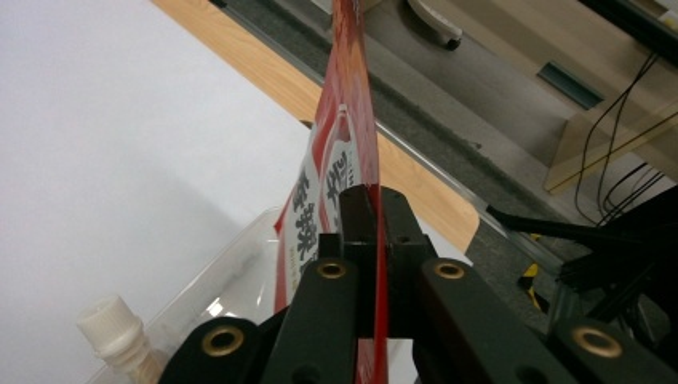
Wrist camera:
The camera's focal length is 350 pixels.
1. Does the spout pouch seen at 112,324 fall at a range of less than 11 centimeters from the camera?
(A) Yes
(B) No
(B) No
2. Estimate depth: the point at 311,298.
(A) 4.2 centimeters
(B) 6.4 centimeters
(B) 6.4 centimeters
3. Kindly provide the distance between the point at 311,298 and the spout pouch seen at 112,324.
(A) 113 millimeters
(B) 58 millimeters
(A) 113 millimeters
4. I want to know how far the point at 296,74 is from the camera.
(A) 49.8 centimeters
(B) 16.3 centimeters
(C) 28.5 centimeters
(A) 49.8 centimeters
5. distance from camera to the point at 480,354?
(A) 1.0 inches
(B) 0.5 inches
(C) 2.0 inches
(C) 2.0 inches
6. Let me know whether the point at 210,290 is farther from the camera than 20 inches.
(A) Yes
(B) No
(B) No
